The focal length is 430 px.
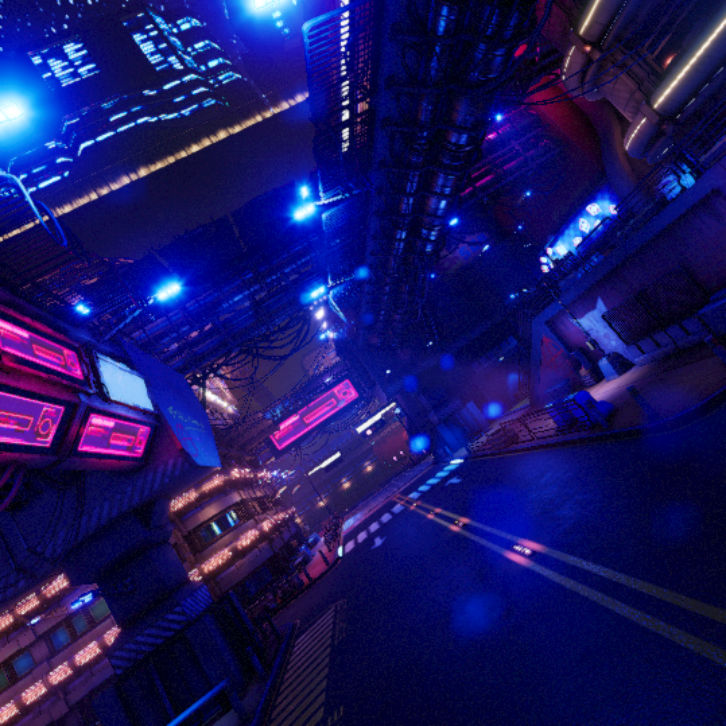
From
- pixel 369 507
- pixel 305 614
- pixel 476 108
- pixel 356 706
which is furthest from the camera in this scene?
pixel 369 507

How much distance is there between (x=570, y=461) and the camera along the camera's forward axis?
46.0 ft

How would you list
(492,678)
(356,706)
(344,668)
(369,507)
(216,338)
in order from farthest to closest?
(369,507)
(216,338)
(344,668)
(356,706)
(492,678)

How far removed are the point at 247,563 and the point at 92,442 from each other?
2146cm

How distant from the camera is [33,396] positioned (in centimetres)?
1043

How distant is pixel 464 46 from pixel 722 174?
329 inches

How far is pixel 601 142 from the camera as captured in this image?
97.3 ft

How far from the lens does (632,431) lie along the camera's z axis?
12.1 metres

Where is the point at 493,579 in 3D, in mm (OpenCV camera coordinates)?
(3056, 5008, 10047)

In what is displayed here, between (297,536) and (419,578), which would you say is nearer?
(419,578)

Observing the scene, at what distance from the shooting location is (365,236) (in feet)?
67.9

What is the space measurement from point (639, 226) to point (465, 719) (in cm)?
1664

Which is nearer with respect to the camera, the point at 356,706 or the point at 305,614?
the point at 356,706

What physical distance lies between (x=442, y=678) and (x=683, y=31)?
2315 centimetres

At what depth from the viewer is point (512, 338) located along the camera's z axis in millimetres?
39818

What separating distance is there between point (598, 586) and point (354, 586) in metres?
13.7

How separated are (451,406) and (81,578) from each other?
2873 centimetres

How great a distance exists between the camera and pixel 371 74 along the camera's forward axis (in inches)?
474

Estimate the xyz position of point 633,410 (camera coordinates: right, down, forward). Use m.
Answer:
(8.82, 1.51, 13.59)

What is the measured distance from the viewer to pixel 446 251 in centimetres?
4419

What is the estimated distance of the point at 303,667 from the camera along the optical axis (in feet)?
45.2

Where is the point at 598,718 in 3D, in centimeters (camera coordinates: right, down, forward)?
(270, 405, 494)

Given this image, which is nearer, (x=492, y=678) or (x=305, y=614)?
(x=492, y=678)
